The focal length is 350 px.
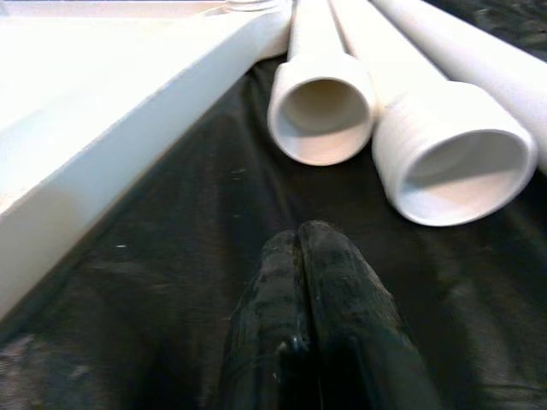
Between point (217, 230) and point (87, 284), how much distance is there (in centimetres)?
5.1

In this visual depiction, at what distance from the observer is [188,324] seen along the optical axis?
0.114 metres

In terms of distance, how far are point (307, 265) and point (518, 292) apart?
9.4cm

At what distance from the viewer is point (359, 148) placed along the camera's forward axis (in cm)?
15.5

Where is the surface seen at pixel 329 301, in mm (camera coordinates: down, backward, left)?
(18, -61, -10)

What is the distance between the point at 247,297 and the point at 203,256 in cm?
6.6

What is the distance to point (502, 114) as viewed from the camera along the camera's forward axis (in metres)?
0.117

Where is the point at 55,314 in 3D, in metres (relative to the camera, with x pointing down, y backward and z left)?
(0.038, -0.116, 0.073)

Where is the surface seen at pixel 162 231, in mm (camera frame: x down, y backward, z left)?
(13, -146, 47)

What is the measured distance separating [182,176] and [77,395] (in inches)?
3.85

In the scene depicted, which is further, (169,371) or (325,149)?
(325,149)

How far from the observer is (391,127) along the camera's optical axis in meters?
0.132

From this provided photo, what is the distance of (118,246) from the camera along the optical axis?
14.1 centimetres

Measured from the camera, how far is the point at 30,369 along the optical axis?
104mm

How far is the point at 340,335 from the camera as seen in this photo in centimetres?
5.7

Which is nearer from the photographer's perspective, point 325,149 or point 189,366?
point 189,366

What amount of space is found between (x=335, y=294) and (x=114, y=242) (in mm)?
110

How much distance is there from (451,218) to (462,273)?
21mm

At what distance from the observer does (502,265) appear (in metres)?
0.130

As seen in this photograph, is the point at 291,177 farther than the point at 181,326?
Yes

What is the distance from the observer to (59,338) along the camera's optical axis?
0.110 m
